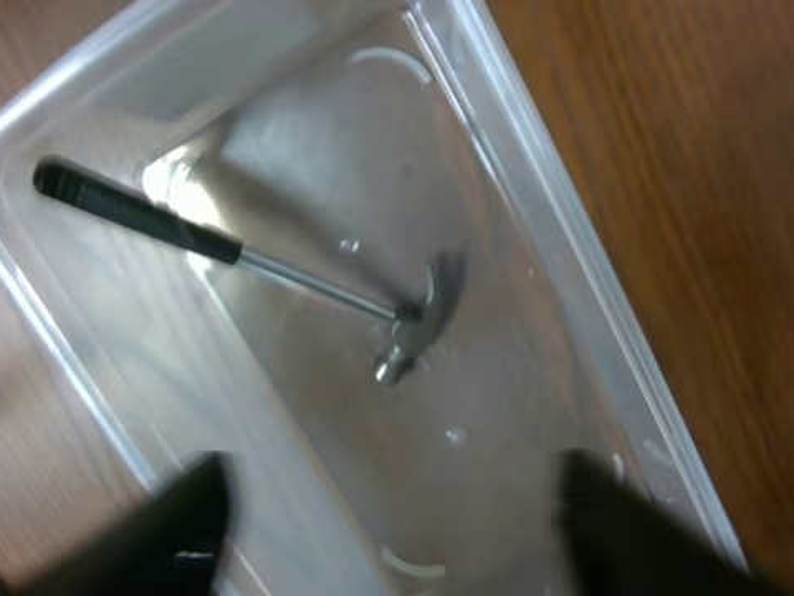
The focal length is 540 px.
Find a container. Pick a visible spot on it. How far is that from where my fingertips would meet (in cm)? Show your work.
Where the fingertips would meet: at (386, 493), depth ~ 9.5 cm
Container: at (323, 123), depth ~ 26.2 cm
Ahead = object depth - fingertip depth = 26.2 - 9.5 = 16.7 cm
Right of the fingertips ~ -3.1 cm
Down from the fingertips ~ -11.9 cm
Distance = sqrt(ahead**2 + right**2 + down**2) = sqrt(16.7**2 + (-3.1)**2 + (-11.9)**2) = 20.7 cm
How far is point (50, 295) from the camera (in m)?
0.30
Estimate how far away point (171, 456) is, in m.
0.32
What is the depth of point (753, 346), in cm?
26.6
